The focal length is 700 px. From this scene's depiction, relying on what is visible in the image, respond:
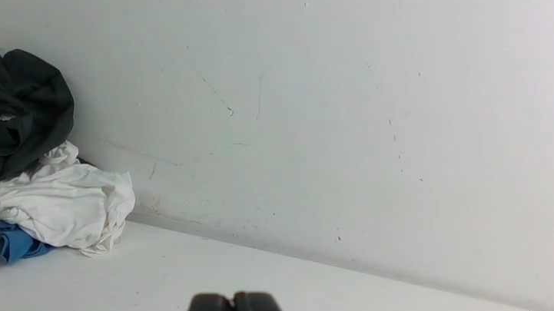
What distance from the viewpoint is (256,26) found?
0.811 metres

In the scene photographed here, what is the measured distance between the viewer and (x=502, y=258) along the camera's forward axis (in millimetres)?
820

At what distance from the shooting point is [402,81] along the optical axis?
784 mm

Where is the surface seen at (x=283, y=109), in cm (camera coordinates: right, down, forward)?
(0.7, -5.5, 84.0)

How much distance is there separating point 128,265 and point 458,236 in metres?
0.391

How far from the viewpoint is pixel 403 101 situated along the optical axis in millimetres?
792

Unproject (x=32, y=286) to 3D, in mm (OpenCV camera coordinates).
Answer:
(-281, 151, 780)

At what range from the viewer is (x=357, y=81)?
80.0cm

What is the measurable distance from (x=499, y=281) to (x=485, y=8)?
31.2 centimetres

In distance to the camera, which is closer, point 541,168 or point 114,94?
point 541,168

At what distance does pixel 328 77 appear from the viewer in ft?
2.652

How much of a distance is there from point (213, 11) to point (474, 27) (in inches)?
11.40

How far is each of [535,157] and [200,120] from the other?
387mm

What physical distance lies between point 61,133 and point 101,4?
6.84 inches

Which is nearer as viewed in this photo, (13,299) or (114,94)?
(13,299)

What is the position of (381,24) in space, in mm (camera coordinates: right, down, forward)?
(112, -141, 770)

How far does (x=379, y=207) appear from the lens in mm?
846

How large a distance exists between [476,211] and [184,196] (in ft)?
1.199

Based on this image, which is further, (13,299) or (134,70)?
(134,70)

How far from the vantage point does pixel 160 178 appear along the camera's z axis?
0.931 m

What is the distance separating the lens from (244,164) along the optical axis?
883 mm
